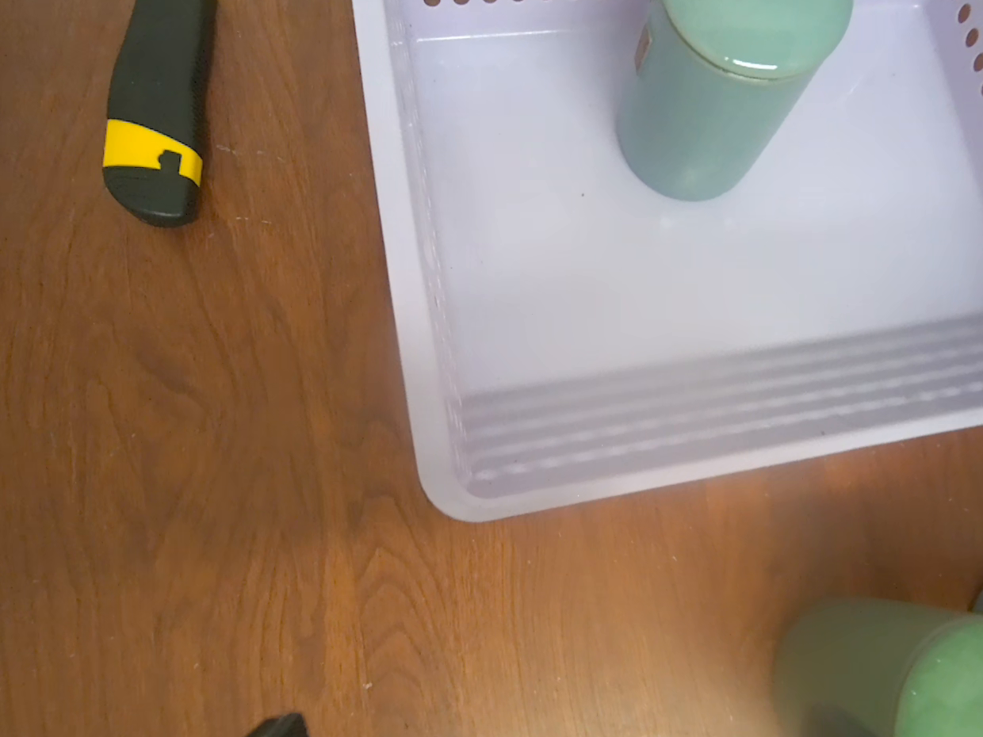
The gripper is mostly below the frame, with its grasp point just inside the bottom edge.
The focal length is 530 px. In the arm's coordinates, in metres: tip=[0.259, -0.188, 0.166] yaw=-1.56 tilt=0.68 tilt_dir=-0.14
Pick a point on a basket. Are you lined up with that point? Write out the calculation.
Basket: at (964, 257)
Going straight down, the gripper lands at: (522, 612)
Error right in the picture ≈ 0.245 m
Error up in the picture ≈ 0.173 m
Picture right, in the arm's axes = (cos(yaw), sin(yaw)) = (cos(-1.56), sin(-1.56)) = (0.011, -1.000)
Picture up, in the arm's axes = (-sin(yaw), cos(yaw)) = (1.000, 0.011)
Move = error right × picture right + error up × picture up = 0.245 × (0.011, -1.000) + 0.173 × (1.000, 0.011) = (0.176, -0.243) m
New position = tip + move = (0.259, -0.188) + (0.176, -0.243) = (0.435, -0.431) m
Length of the move = √(0.176² + (-0.243)²) = 0.300 m
Lined up (within 0.02 m)? 0.300 ≥ 0.02, so no
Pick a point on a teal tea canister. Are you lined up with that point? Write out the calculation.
Teal tea canister: at (747, 23)
Going straight down, the gripper lands at: (522, 612)
Error right in the picture ≈ 0.080 m
Error up in the picture ≈ 0.210 m
Picture right, in the arm's axes = (cos(yaw), sin(yaw)) = (cos(-1.56), sin(-1.56)) = (0.011, -1.000)
Picture up, in the arm's axes = (-sin(yaw), cos(yaw)) = (1.000, 0.011)
Move = error right × picture right + error up × picture up = 0.080 × (0.011, -1.000) + 0.210 × (1.000, 0.011) = (0.211, -0.078) m
New position = tip + move = (0.259, -0.188) + (0.211, -0.078) = (0.470, -0.266) m
Length of the move = √(0.211² + (-0.078)²) = 0.225 m
Lined up (within 0.02 m)? 0.225 ≥ 0.02, so no
